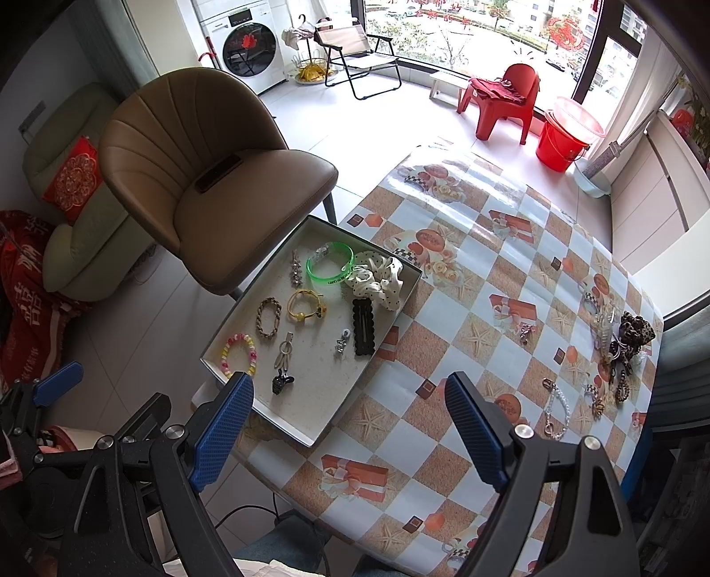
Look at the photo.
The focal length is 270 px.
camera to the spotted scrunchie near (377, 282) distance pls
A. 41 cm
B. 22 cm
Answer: A
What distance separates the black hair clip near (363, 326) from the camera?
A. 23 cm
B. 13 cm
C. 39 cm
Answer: C
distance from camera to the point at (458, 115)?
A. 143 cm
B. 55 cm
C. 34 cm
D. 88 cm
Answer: A
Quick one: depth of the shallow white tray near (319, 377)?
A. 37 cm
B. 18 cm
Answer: A
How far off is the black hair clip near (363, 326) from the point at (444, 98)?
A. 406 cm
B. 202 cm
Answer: B
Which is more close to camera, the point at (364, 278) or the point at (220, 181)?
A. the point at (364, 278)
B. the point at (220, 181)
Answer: A
